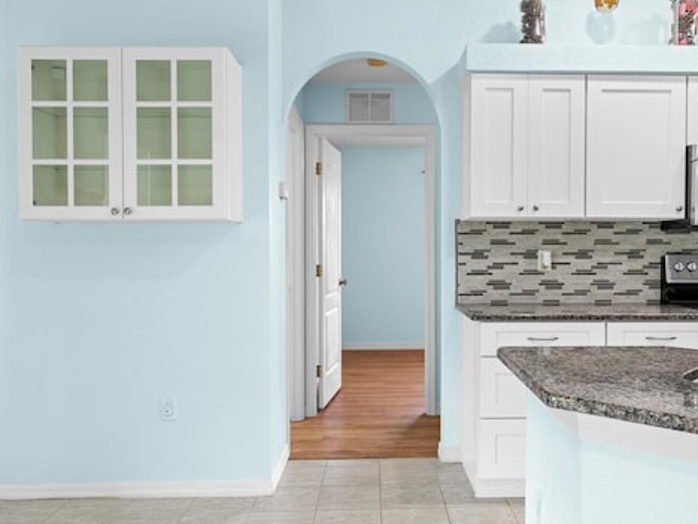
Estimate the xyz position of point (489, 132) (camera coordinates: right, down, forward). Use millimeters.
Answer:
(715, -657, 3373)

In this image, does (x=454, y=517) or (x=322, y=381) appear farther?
(x=322, y=381)

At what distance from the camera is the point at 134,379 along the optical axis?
10.8 ft

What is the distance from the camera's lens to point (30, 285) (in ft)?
10.8

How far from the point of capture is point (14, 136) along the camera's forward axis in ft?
10.9

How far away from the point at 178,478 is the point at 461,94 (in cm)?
247

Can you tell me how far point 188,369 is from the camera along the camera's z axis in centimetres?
329

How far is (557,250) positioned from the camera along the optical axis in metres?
3.71

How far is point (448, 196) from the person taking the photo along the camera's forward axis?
367 cm

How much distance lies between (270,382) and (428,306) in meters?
1.58

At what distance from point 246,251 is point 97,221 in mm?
695

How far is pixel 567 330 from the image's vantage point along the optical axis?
3103 millimetres

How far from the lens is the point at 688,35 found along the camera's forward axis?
3419 millimetres

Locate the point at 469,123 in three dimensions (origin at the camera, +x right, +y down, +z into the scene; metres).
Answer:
(0.61, -0.71, 3.40)

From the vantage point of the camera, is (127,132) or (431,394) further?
(431,394)

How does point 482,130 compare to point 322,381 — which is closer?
point 482,130

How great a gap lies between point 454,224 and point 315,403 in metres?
1.87

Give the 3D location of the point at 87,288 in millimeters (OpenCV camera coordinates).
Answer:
(-1253, 129, 3289)

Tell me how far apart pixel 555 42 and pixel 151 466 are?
120 inches

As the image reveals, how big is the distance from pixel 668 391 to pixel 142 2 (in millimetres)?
2937

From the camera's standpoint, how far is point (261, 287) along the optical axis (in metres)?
3.28
